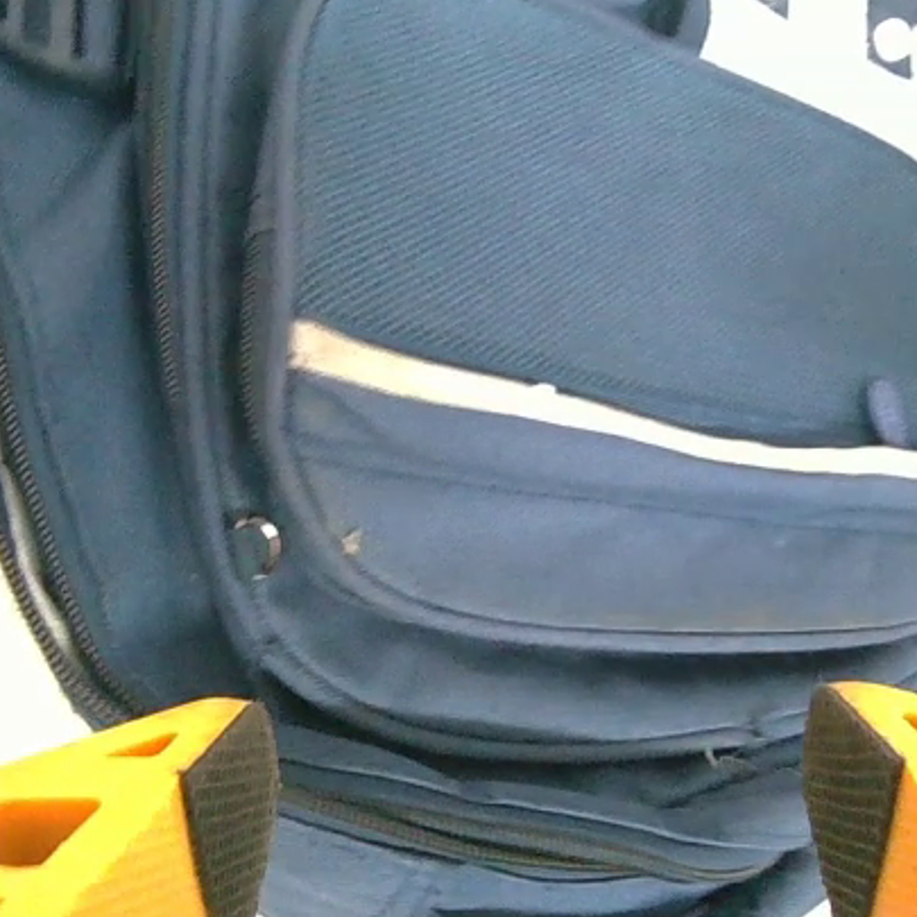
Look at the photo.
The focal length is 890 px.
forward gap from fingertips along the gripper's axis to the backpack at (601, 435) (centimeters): 10.8
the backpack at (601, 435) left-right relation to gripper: right
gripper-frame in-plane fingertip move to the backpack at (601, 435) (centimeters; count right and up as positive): [1.3, -2.0]
